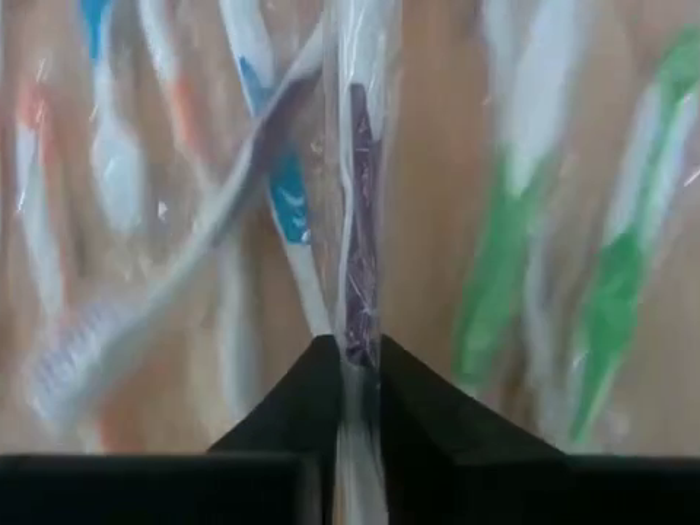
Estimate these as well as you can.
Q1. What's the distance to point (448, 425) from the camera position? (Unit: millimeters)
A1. 66 millimeters

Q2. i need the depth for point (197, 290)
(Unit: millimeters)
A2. 130 millimeters

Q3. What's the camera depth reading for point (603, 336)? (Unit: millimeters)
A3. 126 millimeters

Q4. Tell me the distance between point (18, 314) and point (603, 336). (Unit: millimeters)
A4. 158 millimeters

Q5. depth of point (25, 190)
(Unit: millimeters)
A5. 135 millimeters

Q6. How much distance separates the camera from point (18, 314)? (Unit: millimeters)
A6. 124 millimeters

